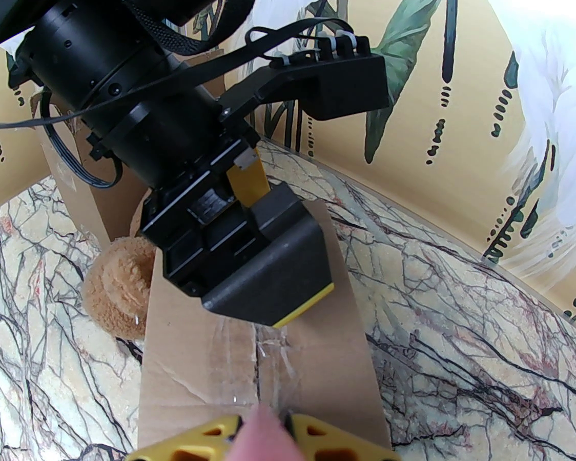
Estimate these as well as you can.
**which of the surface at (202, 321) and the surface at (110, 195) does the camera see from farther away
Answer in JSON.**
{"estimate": "surface at (110, 195)"}

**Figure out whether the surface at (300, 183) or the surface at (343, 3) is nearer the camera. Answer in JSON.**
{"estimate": "surface at (343, 3)"}

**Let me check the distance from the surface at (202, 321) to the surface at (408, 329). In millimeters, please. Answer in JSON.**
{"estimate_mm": 287}

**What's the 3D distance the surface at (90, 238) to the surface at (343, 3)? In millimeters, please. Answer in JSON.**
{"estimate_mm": 521}

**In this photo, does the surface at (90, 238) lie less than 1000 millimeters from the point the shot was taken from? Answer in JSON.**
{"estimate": true}

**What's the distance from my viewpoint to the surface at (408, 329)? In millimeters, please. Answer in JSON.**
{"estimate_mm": 389}

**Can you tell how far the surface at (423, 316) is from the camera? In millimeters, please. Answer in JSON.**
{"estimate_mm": 403}

